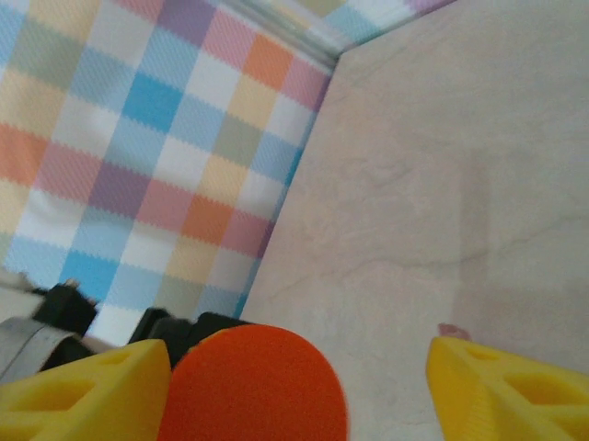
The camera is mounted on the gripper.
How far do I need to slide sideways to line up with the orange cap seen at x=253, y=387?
11 millimetres left.
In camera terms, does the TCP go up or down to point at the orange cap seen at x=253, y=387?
Down.
